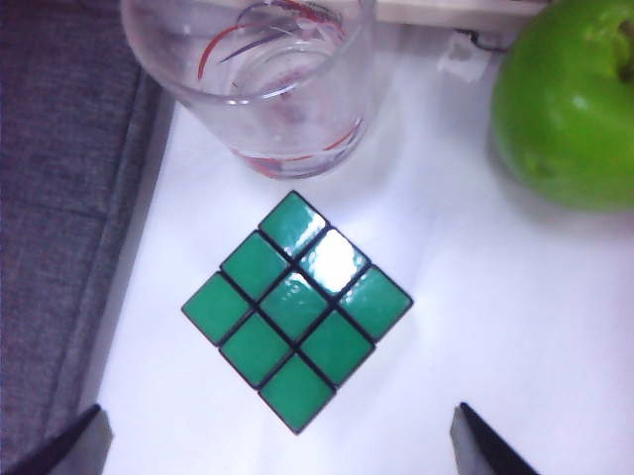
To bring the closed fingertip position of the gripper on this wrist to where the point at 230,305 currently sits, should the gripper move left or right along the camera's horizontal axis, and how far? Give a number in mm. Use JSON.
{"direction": "left", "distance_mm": 23}

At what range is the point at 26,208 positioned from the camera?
0.686 feet

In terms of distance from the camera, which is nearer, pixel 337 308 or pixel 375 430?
pixel 337 308

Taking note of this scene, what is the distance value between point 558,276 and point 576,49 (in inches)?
3.66

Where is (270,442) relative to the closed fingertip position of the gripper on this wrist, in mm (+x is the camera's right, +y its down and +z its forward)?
(-14, 53, 101)

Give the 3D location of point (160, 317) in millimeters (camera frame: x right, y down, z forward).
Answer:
(-77, 39, 214)

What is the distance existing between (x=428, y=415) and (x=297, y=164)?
119mm

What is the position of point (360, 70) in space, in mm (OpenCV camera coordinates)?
(13, -58, 158)

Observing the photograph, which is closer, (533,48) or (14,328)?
(533,48)

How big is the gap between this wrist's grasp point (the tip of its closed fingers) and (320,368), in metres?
0.052

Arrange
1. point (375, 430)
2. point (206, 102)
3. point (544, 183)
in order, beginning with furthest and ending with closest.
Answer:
point (375, 430) → point (544, 183) → point (206, 102)

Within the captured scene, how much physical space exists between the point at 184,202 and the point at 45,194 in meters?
0.062

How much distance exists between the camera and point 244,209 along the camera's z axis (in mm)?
218

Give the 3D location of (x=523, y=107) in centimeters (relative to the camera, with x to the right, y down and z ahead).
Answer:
(6.6, -4.2, 14.9)

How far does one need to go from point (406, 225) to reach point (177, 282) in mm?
112

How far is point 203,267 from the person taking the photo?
216 millimetres

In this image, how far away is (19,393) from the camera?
196mm

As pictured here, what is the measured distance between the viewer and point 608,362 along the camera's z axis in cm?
18.3

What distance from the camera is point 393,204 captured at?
0.207 m

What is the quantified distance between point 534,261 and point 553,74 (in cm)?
8.3

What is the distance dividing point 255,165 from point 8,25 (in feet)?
0.499

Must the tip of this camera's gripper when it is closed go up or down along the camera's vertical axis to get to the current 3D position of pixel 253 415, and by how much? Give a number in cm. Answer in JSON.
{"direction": "down", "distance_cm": 4.2}

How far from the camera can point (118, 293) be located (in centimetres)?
21.9

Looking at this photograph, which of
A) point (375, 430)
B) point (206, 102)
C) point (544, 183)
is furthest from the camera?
point (375, 430)

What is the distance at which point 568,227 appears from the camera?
195 millimetres

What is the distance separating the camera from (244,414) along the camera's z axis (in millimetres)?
201

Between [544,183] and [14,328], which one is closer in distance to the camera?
[544,183]
